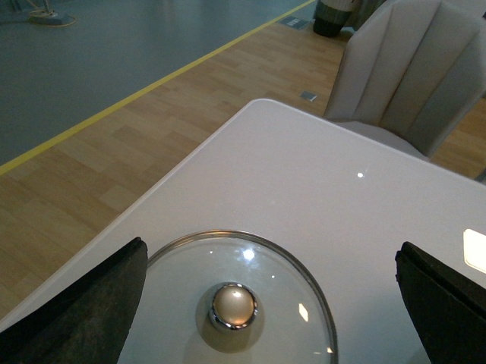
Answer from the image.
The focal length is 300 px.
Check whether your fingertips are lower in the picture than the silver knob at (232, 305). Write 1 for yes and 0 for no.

0

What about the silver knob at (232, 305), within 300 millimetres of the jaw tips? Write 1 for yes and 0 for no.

1

